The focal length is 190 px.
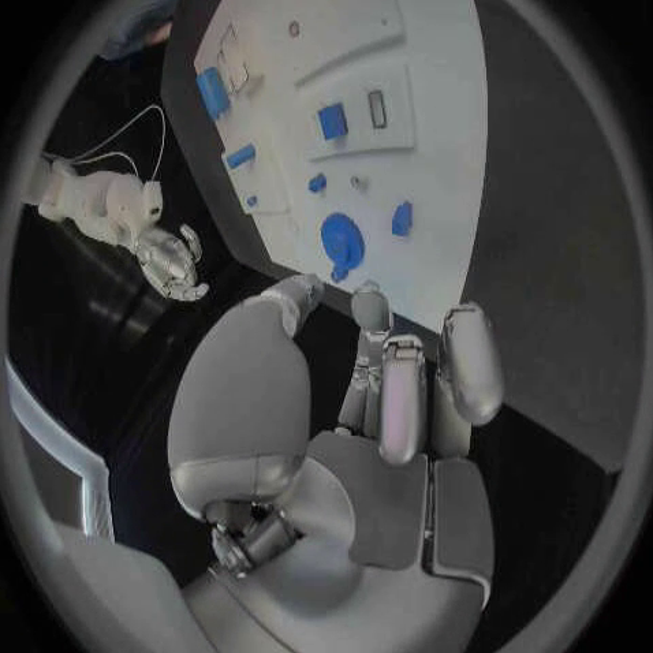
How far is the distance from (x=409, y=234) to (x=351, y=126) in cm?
9.6

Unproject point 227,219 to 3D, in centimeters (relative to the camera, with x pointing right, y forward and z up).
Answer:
(-28.8, 46.4, 24.9)

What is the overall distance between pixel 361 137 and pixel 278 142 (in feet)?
0.388

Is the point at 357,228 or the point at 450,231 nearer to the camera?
the point at 450,231

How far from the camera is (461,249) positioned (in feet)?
0.435

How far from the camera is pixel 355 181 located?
0.488 feet

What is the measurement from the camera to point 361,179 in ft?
0.516

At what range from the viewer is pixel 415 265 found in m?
0.180

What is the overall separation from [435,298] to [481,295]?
5.2cm

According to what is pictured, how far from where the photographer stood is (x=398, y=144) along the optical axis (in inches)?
4.27

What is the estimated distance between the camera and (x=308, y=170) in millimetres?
187

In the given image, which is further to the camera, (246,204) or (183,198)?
(183,198)

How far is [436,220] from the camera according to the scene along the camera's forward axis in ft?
0.440

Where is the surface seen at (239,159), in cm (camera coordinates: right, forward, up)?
(-11.3, 19.0, 17.4)

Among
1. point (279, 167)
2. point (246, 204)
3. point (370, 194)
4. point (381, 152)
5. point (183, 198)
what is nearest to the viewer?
point (381, 152)

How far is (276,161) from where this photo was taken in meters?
0.203

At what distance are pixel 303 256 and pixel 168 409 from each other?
101.3 cm

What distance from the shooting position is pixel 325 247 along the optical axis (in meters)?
0.233

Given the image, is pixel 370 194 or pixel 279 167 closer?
pixel 370 194

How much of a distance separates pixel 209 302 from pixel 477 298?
3.907ft

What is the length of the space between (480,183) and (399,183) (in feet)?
0.221

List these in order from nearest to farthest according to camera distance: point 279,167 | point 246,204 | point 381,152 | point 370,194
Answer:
point 381,152 < point 370,194 < point 279,167 < point 246,204

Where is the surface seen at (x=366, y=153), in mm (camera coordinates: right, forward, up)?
(35, 135, 122)
